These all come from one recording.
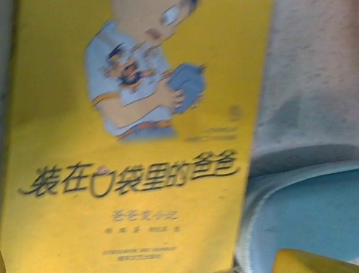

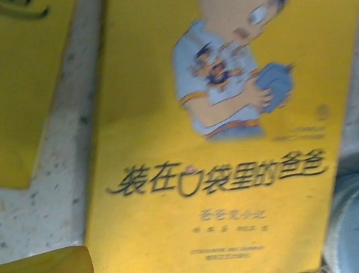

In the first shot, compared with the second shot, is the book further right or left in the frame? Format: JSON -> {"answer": "left"}
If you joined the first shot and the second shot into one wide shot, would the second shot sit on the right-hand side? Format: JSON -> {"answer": "no"}
